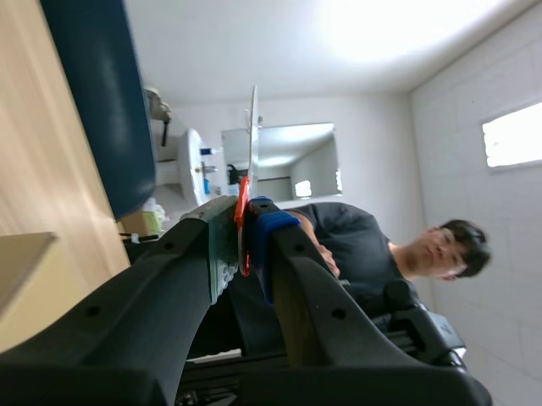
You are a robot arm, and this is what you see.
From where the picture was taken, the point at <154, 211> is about 219.6cm away.
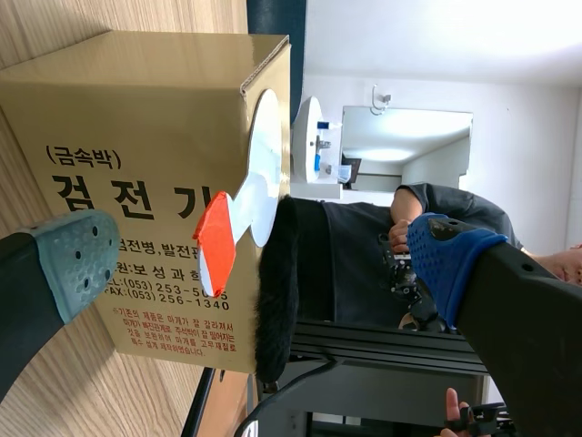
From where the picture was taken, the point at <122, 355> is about 25.4cm away.
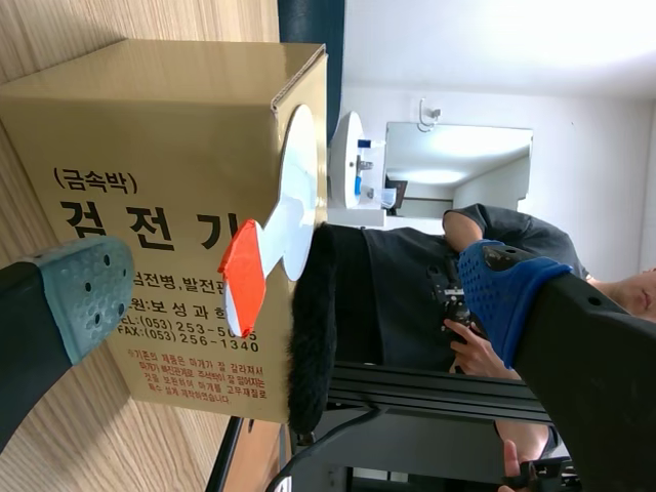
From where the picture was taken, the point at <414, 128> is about 276.0cm away.
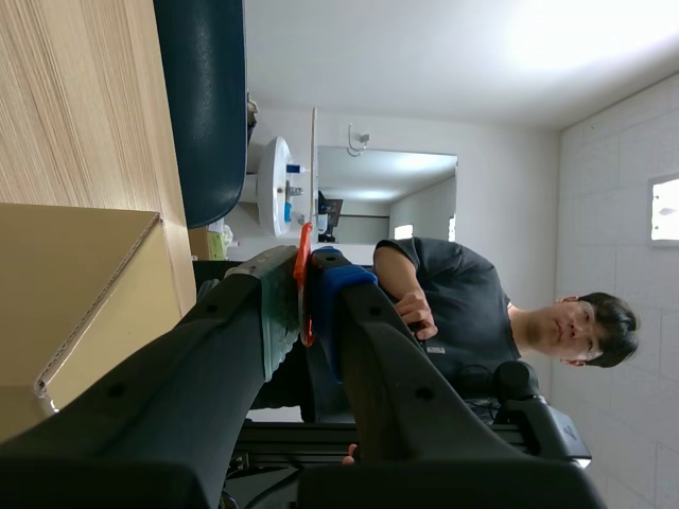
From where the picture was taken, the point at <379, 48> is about 193.9cm away.
